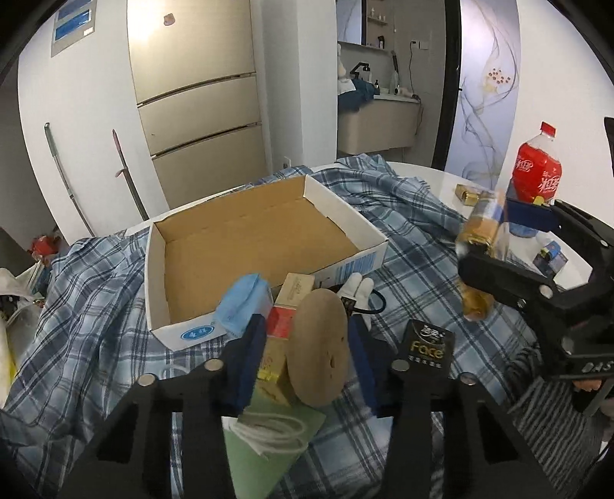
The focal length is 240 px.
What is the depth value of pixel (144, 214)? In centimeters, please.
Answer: Pixel (144, 214) sits about 104.9 centimeters away.
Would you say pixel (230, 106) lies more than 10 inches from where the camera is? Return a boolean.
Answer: True
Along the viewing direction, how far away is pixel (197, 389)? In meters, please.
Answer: The camera is 0.062 meters from pixel (197, 389).
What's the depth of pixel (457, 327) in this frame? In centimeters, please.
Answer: 19.4 centimeters or so.
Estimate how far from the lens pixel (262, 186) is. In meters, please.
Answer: Looks like 0.325 meters.
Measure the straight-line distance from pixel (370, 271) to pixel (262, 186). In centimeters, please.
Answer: 19.4 centimeters
